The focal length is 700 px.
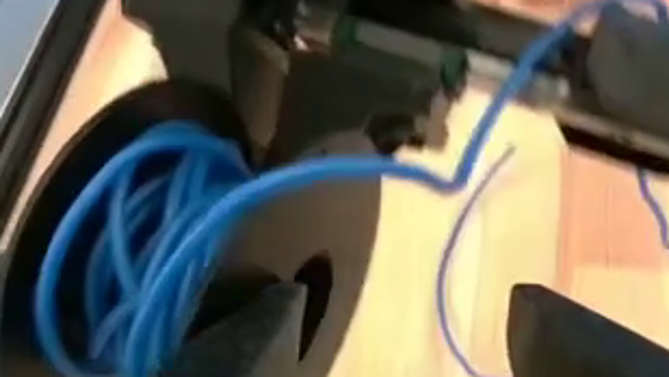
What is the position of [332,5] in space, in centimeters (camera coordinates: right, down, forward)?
(0.0, -3.9, 14.8)

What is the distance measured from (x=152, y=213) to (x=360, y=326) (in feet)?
0.686

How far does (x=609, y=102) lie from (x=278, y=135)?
0.071 meters

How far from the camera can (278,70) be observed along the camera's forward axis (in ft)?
0.512

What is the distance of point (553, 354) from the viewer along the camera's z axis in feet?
0.282

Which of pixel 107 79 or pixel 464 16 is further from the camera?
pixel 107 79

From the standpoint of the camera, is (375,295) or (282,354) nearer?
(282,354)

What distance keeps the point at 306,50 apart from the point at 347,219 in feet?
0.136

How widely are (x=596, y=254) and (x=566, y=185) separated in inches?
1.57

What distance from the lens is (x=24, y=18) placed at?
178.6 centimetres

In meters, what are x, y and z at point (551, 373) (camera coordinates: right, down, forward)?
(0.027, 0.023, 0.087)

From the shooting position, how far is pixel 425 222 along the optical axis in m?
0.356

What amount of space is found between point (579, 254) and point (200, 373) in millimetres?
288

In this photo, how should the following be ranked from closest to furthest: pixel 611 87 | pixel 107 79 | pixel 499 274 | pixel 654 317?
pixel 611 87 → pixel 654 317 → pixel 499 274 → pixel 107 79

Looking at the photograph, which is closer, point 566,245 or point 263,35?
point 263,35

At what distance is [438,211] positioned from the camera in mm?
358

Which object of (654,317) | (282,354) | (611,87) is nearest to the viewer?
(282,354)

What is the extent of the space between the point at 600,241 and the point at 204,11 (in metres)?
0.247

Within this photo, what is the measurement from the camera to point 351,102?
15.5cm

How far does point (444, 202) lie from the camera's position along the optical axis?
36.0cm

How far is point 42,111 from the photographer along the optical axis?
0.439 m

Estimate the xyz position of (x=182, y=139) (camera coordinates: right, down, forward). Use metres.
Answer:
(-0.031, -0.010, 0.142)

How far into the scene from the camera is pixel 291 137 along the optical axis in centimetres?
16.0
